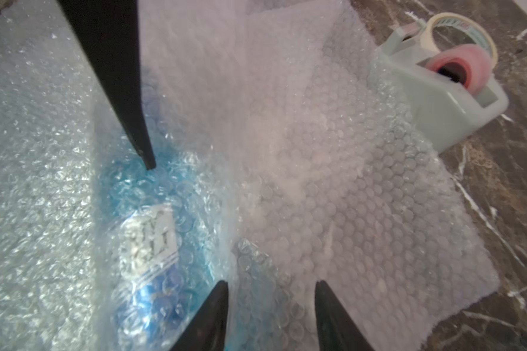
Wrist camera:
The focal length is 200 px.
Operator: Tell me how much farther the gripper must advance to line up with the tape roll near (463, 63). In centimetres, please. Reply in plain English.
Robot: The axial distance from the jaws to the tape roll near (463, 63) is 12.4cm.
Operator: What translation, sideways and vertical only, points the jaws at the tape roll near (463, 63) in centimetres? Reply in plain English.
Robot: The alignment correction needed for the tape roll near (463, 63) in the tool frame is 15.7cm right and 9.4cm up.
